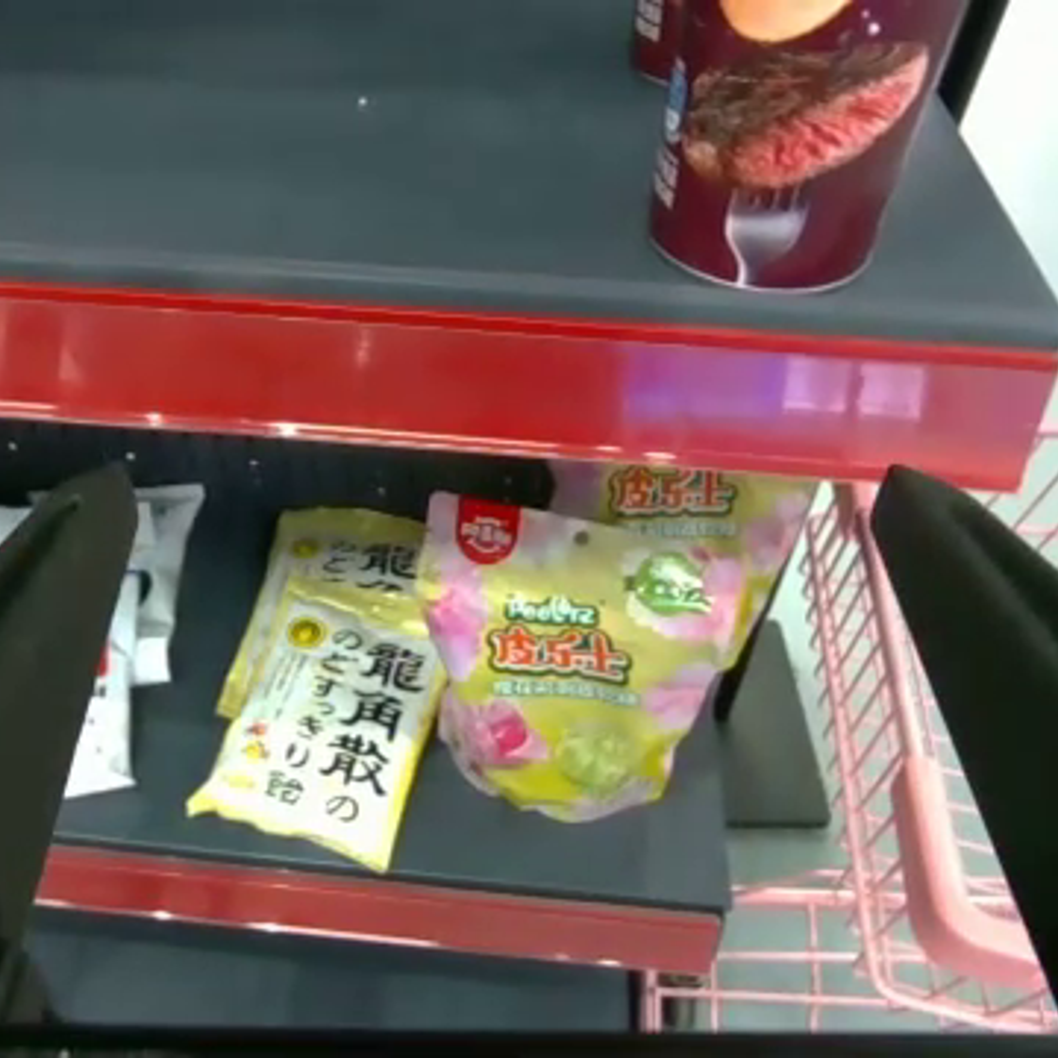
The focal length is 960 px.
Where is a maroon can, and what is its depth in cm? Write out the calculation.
Location: (803, 74)
Edge pixels: (669, 111), (903, 153)
Span in pixels = √((903 - 669)² + (153 - 111)²) = 238 px
Physical span ≈ 5.9 cm
Distance from the camera = focal length × physical span / span in pixels = 960 × 5.9 / 238 = 23.8 cm
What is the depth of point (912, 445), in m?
0.271
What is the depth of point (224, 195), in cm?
30.6
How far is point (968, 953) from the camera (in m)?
0.349
